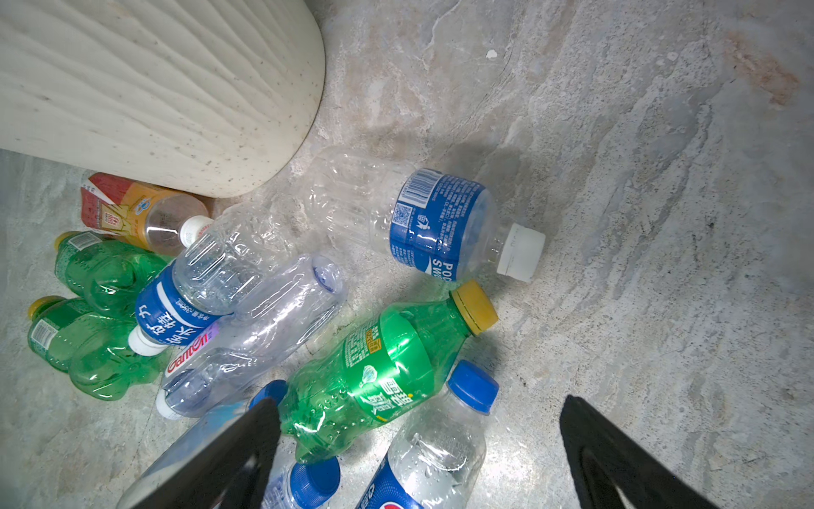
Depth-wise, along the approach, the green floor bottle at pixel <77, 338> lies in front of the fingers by 139 mm.
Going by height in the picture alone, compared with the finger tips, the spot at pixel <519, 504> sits lower.
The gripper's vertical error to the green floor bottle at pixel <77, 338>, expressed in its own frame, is 95 mm down.
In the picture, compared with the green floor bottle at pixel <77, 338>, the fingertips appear lower.
